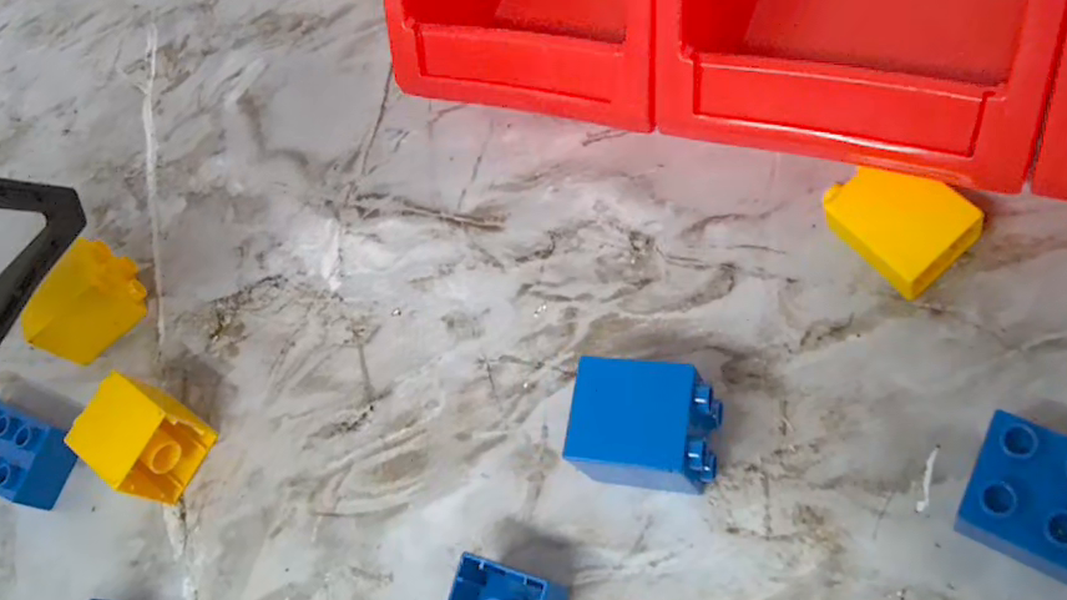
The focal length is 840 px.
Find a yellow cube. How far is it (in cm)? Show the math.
Pixel: (143, 438)
Edges: (87, 405), (193, 478)
Size in the image = sqrt((193 - 87)^2 + (478 - 405)^2) = 129 px
Physical size ≈ 4.9 cm
Depth = focal length * physical size / size in the image = 840 * 4.9 / 129 = 31.9 cm
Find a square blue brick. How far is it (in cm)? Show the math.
Pixel: (1041, 488)
Edges: (1014, 557), (1063, 434)
Size in the image = sqrt((1063 - 1014)^2 + (557 - 434)^2) = 132 px
Physical size ≈ 3.4 cm
Depth = focal length * physical size / size in the image = 840 * 3.4 / 132 = 21.6 cm
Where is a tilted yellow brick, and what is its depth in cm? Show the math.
Pixel: (904, 226)
Edges: (856, 172), (953, 263)
Size in the image = sqrt((953 - 856)^2 + (263 - 172)^2) = 133 px
Physical size ≈ 4.1 cm
Depth = focal length * physical size / size in the image = 840 * 4.1 / 133 = 25.9 cm
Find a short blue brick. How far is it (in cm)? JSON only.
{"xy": [0, 444], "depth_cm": 36.5}
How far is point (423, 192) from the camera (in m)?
0.366
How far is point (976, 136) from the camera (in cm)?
24.9
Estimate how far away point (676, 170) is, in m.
0.326
